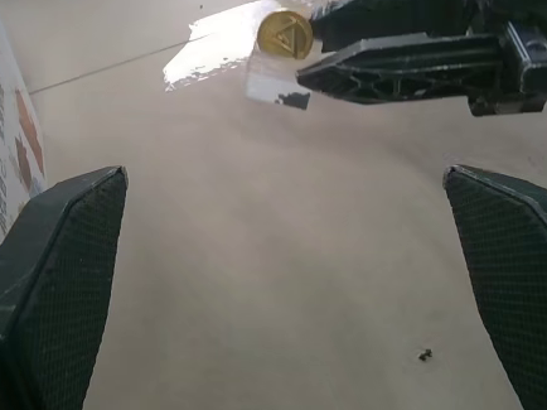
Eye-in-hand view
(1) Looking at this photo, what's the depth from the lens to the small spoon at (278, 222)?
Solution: I can't see the small spoon here.
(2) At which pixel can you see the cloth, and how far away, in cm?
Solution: I don't see the cloth anywhere in the frame.
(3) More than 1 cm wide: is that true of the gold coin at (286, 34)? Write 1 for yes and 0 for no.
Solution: 1
